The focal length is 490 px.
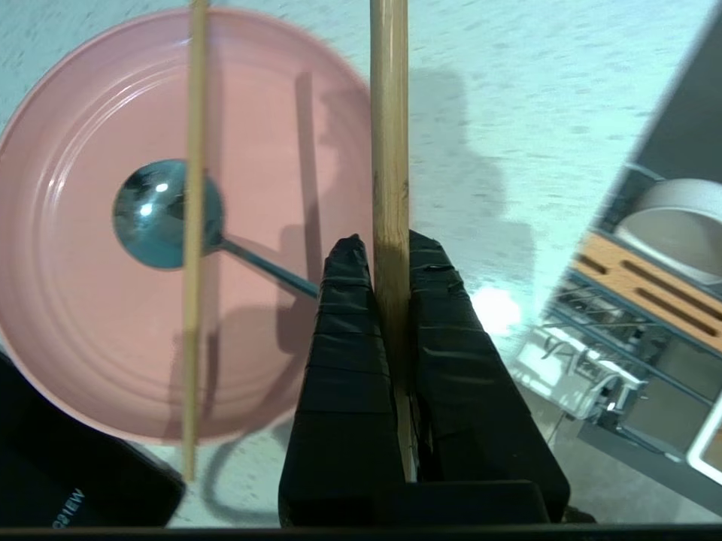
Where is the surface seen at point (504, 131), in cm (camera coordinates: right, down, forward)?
(6.4, -6.3, 22.3)

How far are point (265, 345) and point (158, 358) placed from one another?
52 mm

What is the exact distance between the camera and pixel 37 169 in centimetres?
23.0

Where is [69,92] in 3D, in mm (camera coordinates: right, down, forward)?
(-142, -86, 228)

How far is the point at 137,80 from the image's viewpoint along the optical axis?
0.775 feet

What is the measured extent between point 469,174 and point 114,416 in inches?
7.52

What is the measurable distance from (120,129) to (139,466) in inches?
6.47

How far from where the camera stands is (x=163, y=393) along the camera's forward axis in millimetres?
220

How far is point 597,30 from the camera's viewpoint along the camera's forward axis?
227 mm

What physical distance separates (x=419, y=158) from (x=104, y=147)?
0.512ft

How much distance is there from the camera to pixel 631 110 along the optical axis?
221 mm

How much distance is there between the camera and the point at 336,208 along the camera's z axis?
0.229 meters

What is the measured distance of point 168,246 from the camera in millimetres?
212

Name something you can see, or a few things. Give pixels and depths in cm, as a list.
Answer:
- small dark spoon (166, 211): 20.9 cm
- tabletop (518, 113): 22.4 cm
- pink plate (82, 345): 22.4 cm

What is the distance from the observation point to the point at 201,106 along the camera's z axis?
0.773 feet
